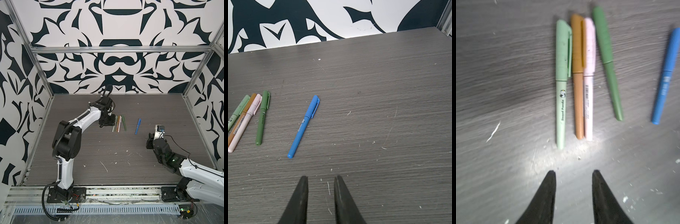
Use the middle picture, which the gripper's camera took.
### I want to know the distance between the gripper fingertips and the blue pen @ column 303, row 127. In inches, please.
6.9 in

